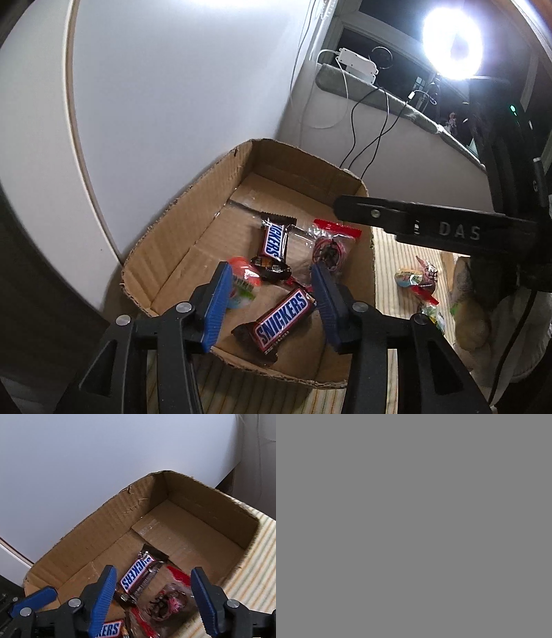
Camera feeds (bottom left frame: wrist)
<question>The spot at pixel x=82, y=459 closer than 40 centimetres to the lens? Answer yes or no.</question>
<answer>Yes.</answer>
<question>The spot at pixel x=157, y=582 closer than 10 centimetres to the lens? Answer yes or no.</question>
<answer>No.</answer>
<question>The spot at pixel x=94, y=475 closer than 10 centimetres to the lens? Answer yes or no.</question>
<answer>No.</answer>
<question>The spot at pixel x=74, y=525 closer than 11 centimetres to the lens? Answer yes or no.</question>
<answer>No.</answer>
